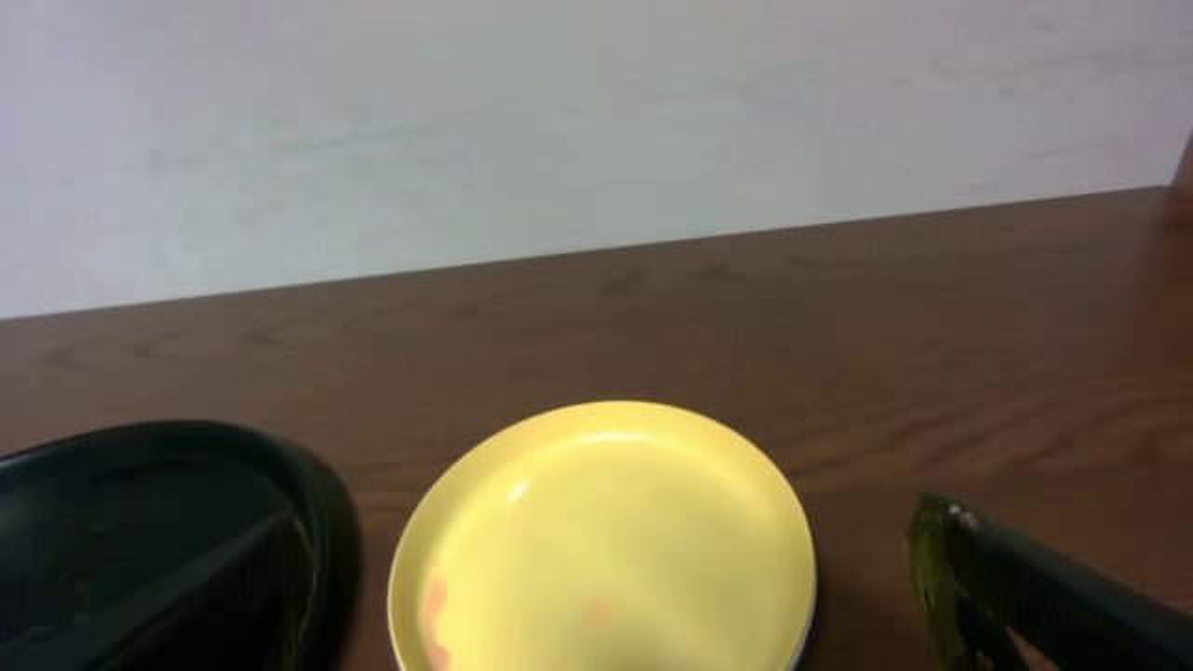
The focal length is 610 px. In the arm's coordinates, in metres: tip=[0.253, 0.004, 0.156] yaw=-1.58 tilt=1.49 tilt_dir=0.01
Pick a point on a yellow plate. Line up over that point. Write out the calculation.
Yellow plate: pixel (606, 543)
Where the gripper would land: below the picture
Error right in the picture: about -0.013 m
Error up in the picture: about 0.141 m
Picture right, in the arm's axes = (cos(yaw), sin(yaw)) = (cos(-1.58), sin(-1.58)) = (-0.009, -1.000)
Picture up, in the arm's axes = (-sin(yaw), cos(yaw)) = (1.000, -0.009)
Move = error right * picture right + error up * picture up = -0.013 * (-0.009, -1.000) + 0.141 * (1.000, -0.009) = (0.141, 0.012) m
New position = tip + move = (0.253, 0.004) + (0.141, 0.012) = (0.394, 0.016) m
Length of the move = sqrt(0.141^2 + 0.012^2) = 0.142 m
Already lined up (within 0.02 m)? 0.142 >= 0.02, so no
